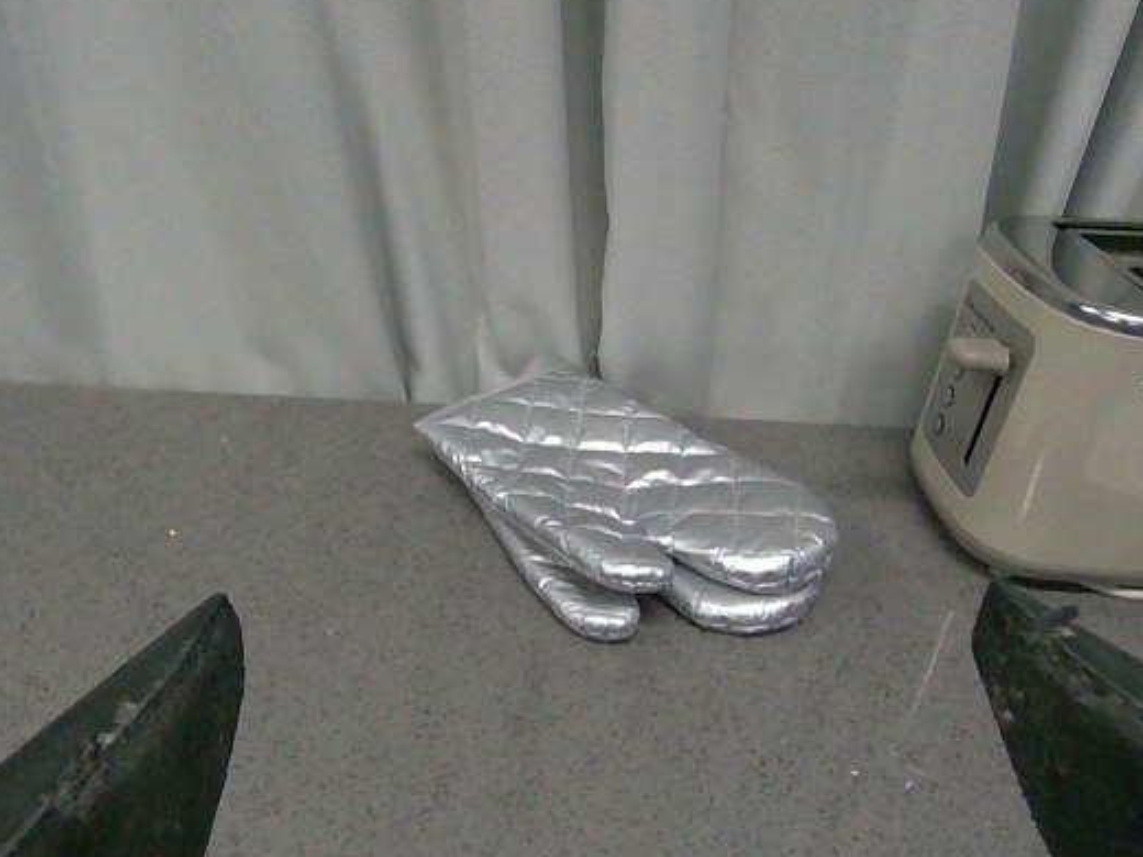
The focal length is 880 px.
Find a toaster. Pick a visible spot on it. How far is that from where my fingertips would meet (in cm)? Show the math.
Where the fingertips would meet: pixel (604, 614), depth ≈ 10.2 cm
Toaster: pixel (1067, 440), depth ≈ 47.4 cm
Ahead = object depth - fingertip depth = 47.4 - 10.2 = 37.2 cm
Right of the fingertips ≈ 29.0 cm
Down from the fingertips ≈ -2.6 cm
Total distance = √(ahead² + right² + down²) = √(37.2² + 29.0² + (-2.6)²) = 47.2 cm
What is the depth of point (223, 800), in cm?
39.5
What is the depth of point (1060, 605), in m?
0.524
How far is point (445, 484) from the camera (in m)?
0.615
